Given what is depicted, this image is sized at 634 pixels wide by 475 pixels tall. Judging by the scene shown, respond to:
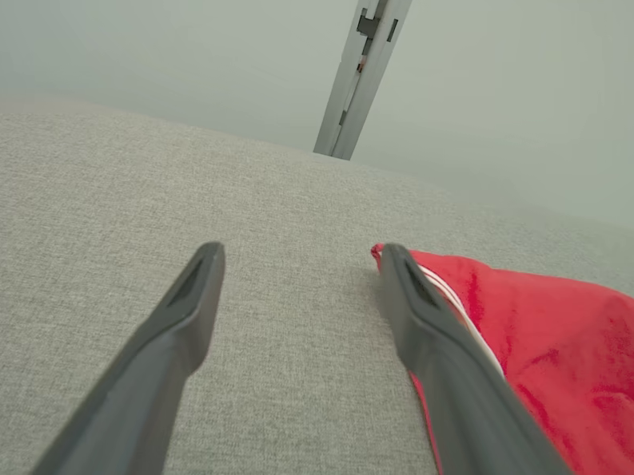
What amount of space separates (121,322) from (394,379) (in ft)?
0.479

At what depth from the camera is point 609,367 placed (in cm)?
21.7

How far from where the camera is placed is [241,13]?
1.873ft

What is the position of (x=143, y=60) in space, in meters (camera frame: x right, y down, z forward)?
(-0.272, -0.281, 0.589)

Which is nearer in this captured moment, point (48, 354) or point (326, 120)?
point (48, 354)

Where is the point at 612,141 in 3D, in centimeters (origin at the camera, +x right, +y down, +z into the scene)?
(59.4, -19.3, 79.6)

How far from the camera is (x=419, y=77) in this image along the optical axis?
0.678 metres

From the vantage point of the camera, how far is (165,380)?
2.68 inches

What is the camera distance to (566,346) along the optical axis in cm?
20.9

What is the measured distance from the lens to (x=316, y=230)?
297mm

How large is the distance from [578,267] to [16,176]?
0.473 meters

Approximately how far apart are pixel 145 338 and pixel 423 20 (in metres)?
0.693

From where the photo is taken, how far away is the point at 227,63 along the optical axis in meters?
0.614

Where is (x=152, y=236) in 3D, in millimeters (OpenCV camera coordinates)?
(-104, -1, 242)

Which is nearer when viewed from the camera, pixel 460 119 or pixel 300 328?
pixel 300 328

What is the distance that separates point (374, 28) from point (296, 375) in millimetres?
602

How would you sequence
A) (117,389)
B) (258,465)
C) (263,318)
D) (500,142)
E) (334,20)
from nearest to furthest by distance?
1. (117,389)
2. (258,465)
3. (263,318)
4. (334,20)
5. (500,142)

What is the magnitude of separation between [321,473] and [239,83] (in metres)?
0.605

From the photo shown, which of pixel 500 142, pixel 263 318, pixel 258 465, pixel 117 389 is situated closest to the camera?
pixel 117 389

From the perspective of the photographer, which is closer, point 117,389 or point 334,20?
point 117,389

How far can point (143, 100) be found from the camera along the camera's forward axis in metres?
0.626

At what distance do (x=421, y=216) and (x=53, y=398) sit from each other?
0.308 m

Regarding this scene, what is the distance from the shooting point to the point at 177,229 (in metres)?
0.254
